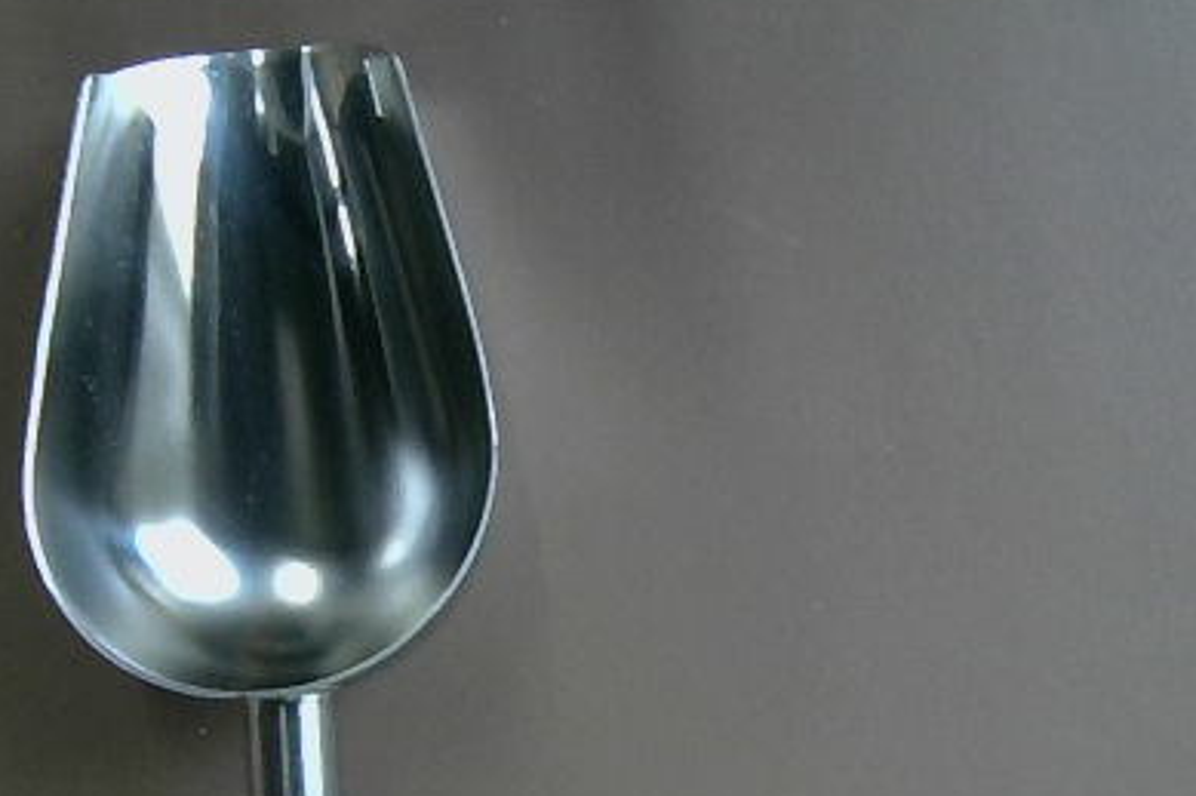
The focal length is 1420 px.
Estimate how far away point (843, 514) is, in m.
0.329
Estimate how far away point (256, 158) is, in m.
0.300
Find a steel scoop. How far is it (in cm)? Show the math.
Pixel: (259, 441)
Edges: (42, 571), (426, 622)
Size in pixels = √((426 − 42)² + (622 − 571)²) = 387 px
Real size ≈ 7.6 cm
Depth = focal length × real size / size in pixels = 1420 × 7.6 / 387 = 27.9 cm
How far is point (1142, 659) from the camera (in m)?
0.330
